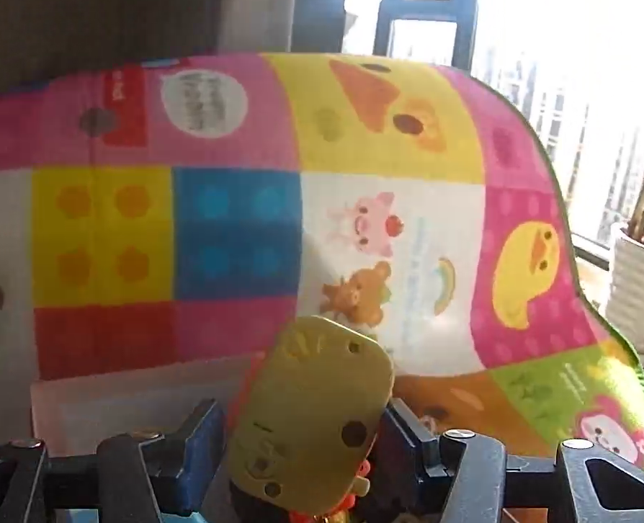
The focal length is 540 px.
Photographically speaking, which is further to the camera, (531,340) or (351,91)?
(531,340)

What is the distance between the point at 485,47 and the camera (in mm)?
2469

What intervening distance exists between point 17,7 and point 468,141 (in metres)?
0.948

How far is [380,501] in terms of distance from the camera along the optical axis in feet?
0.863

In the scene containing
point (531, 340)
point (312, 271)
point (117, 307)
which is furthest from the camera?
point (531, 340)

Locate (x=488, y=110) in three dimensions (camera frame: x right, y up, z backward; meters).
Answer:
(0.177, 0.160, -0.537)

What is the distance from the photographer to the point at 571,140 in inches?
83.25

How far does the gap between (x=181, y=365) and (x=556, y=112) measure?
229.6 centimetres

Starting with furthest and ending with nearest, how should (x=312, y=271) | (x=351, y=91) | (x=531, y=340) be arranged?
1. (x=531, y=340)
2. (x=351, y=91)
3. (x=312, y=271)

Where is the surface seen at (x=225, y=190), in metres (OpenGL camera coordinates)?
(-0.070, 0.052, -0.387)

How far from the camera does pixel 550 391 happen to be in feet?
1.664

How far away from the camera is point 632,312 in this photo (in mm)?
1519

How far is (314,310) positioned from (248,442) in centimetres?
30.0

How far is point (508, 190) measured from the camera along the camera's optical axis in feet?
1.733

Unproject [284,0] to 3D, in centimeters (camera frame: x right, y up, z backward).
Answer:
(-4.4, 32.4, -61.2)

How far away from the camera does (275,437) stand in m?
0.133

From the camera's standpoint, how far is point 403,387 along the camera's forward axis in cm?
43.3

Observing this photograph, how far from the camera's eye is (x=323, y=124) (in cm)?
43.8

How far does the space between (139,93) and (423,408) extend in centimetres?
33.1

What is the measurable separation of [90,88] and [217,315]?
0.207m

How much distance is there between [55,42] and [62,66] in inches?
2.23

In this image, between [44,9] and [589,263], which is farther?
[589,263]

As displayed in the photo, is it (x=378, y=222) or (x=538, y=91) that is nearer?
(x=378, y=222)
